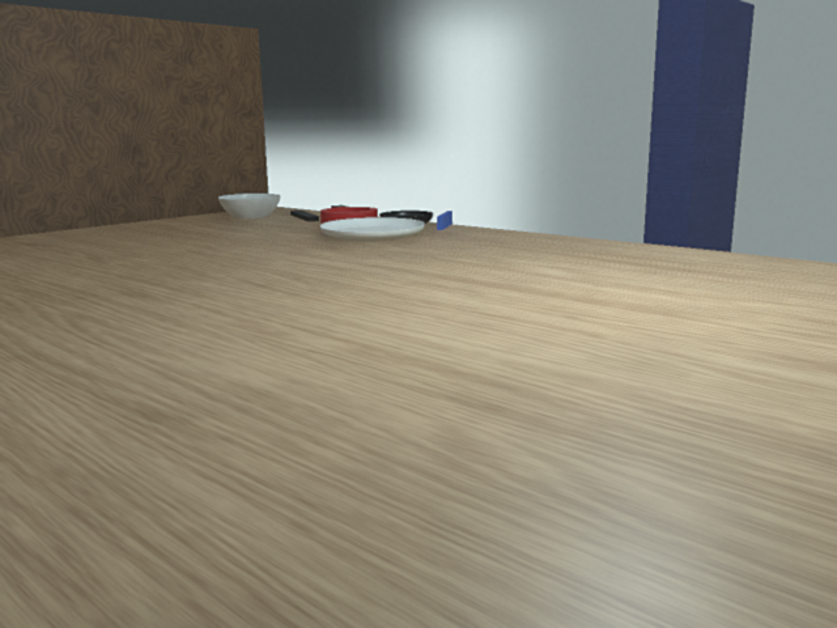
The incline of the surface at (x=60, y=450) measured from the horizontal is 0°.
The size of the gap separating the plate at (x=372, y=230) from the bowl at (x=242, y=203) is 23.0 cm.
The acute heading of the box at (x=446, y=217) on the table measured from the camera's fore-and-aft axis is 15°.
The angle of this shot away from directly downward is 75°.
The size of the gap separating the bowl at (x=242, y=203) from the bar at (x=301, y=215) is 2.6 cm.
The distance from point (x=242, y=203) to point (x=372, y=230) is 31.7 cm.
